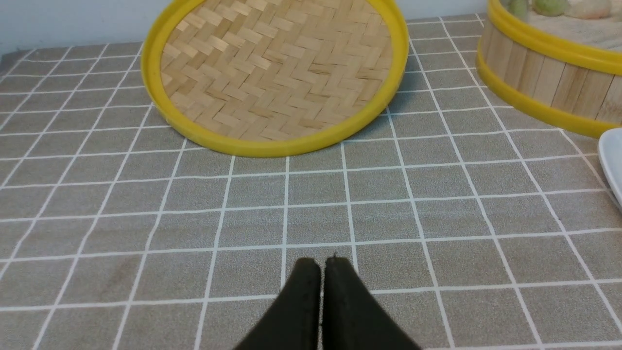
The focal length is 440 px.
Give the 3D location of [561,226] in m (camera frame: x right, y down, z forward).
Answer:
(0.172, 0.032, 0.305)

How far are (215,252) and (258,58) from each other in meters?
0.236

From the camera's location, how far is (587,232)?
30.0 cm

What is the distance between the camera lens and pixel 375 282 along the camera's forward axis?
0.904 ft

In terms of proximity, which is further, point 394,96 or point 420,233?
point 394,96

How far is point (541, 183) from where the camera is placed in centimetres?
33.8

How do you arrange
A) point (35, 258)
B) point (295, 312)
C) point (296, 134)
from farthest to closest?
point (296, 134) → point (35, 258) → point (295, 312)

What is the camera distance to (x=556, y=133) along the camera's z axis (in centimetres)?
38.3

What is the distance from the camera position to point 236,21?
0.478m

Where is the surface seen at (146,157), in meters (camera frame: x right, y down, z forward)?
(-0.144, -0.020, 0.381)

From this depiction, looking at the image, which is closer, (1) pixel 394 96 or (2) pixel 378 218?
(2) pixel 378 218

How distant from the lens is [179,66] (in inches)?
17.43

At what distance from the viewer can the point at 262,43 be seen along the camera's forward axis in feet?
1.527

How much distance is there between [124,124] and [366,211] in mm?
252

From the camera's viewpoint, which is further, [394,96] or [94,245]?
[394,96]

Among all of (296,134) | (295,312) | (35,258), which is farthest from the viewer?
(296,134)

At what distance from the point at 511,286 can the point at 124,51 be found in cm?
50.5

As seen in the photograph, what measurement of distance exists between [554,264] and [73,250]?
320mm

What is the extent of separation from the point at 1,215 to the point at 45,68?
26.0cm

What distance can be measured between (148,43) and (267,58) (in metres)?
0.120

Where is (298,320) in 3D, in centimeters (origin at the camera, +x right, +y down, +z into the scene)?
(-0.3, 2.6, 8.3)

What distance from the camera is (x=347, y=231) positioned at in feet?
1.013

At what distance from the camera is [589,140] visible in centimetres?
37.4
